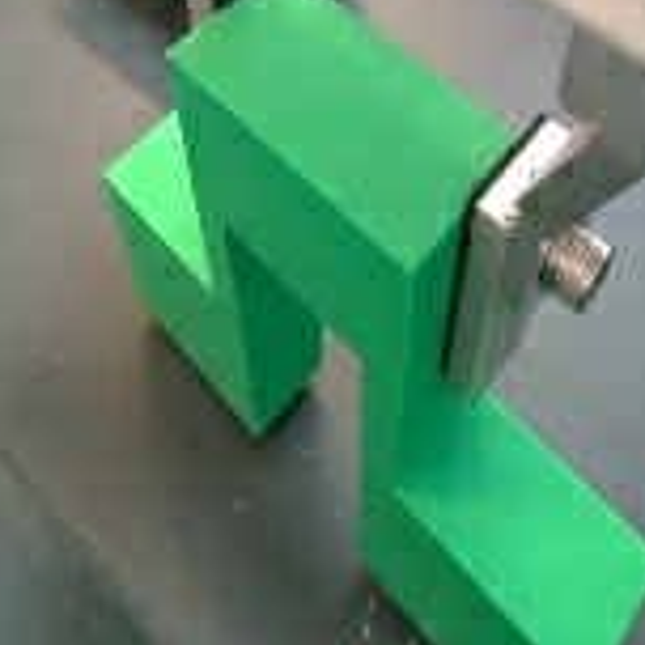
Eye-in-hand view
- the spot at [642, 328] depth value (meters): 0.233
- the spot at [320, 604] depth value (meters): 0.190
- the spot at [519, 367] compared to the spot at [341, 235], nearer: spot at [341, 235]
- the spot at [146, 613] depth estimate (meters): 0.189
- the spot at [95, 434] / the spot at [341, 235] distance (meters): 0.131
